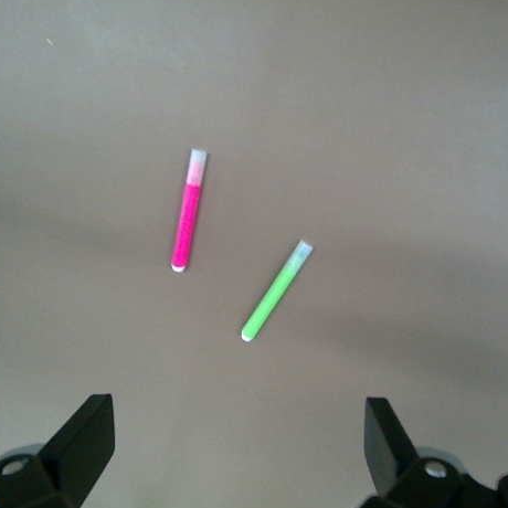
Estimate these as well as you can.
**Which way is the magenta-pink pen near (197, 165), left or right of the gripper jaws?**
Left

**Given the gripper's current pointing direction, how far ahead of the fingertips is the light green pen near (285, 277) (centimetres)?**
30.3 centimetres

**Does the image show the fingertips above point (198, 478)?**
Yes

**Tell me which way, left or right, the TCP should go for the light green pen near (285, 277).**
Right

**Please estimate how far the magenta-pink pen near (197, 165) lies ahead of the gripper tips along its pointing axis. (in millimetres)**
294 millimetres

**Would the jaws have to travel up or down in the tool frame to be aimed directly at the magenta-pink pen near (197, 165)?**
Up

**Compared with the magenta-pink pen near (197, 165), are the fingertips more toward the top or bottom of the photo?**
Bottom

